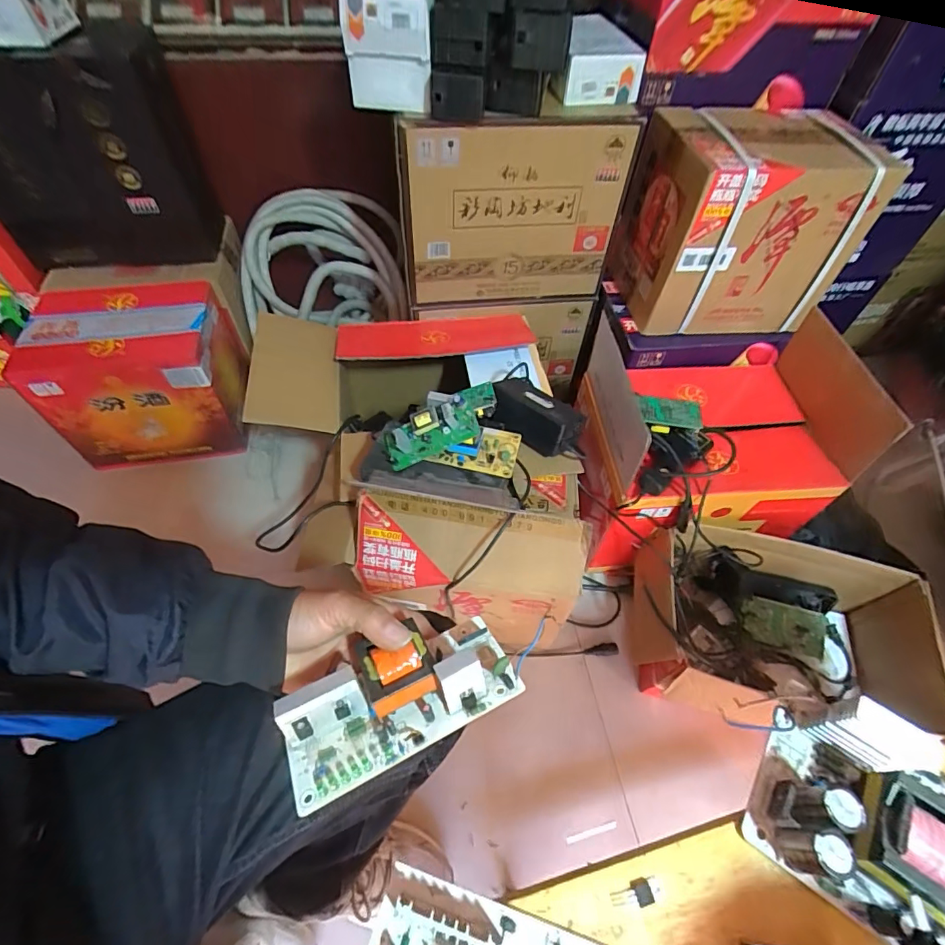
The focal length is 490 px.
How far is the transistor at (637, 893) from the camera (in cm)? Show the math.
Edges: (614, 906), (656, 885)
Real size ≈ 2.6 cm
Size in the image = √((656 - 614)² + (906 - 885)²) = 47 px
Depth = focal length × real size / size in the image = 490 × 2.6 / 47 = 27.1 cm
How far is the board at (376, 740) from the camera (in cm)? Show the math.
Edges: (288, 767), (500, 646)
Real size ≈ 17.2 cm
Size in the image = √((500 - 288)² + (767 - 646)²) = 244 px
Depth = focal length × real size / size in the image = 490 × 17.2 / 244 = 34.5 cm
